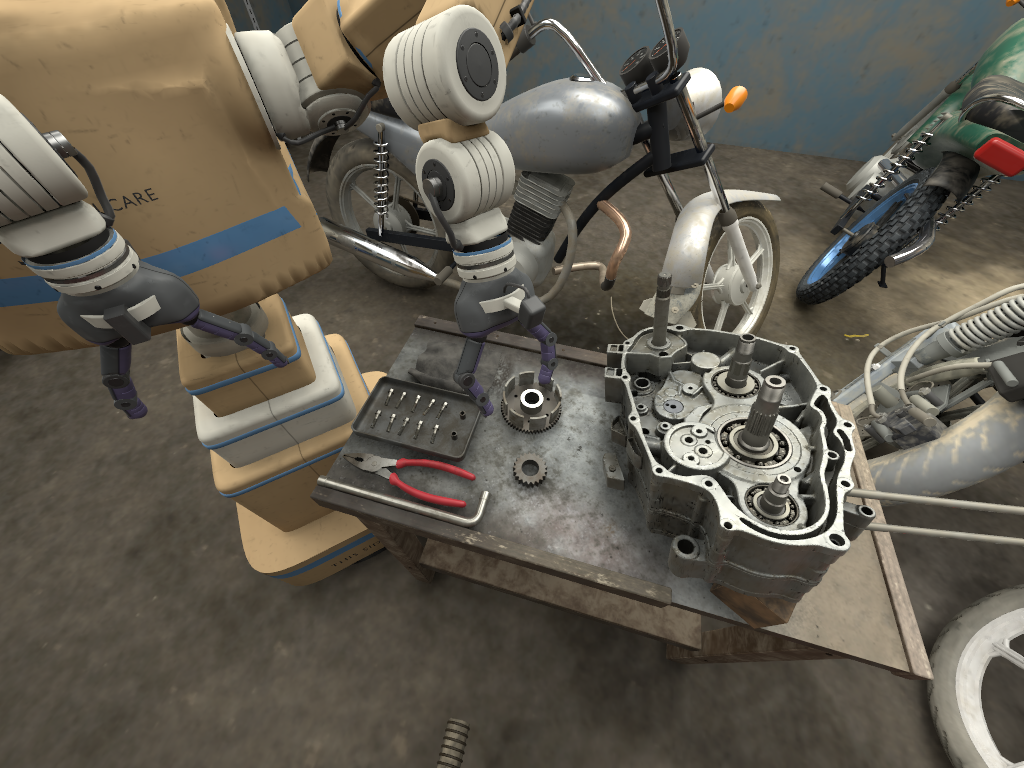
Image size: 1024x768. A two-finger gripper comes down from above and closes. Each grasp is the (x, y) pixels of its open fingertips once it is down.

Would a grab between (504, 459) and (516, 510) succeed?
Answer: No

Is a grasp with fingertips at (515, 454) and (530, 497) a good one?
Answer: Yes

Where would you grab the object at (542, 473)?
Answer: [[506, 469], [552, 476]]

